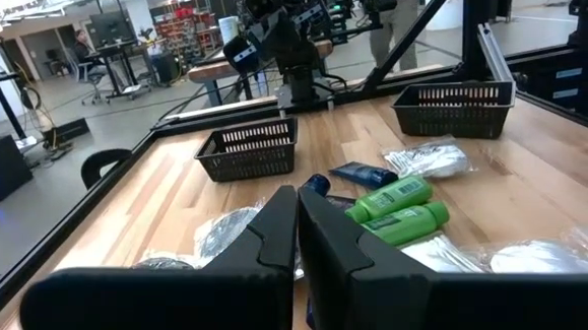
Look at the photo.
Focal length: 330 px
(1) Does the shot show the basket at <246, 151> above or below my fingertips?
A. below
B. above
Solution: B. above
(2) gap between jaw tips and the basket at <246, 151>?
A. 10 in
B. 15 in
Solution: B. 15 in
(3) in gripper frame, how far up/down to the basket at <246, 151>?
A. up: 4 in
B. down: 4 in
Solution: B. down: 4 in
